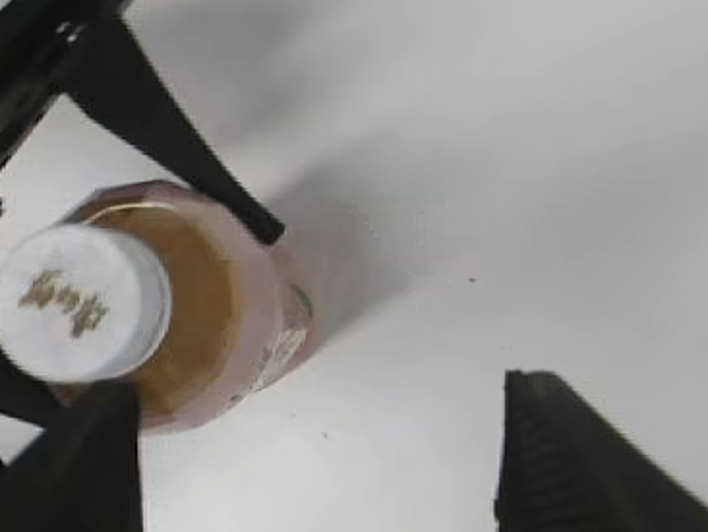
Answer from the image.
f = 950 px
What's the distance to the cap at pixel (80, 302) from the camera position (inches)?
7
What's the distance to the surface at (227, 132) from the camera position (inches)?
16
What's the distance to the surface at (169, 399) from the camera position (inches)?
9
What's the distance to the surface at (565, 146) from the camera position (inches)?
15
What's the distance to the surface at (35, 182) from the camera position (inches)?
16
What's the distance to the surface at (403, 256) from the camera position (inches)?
15
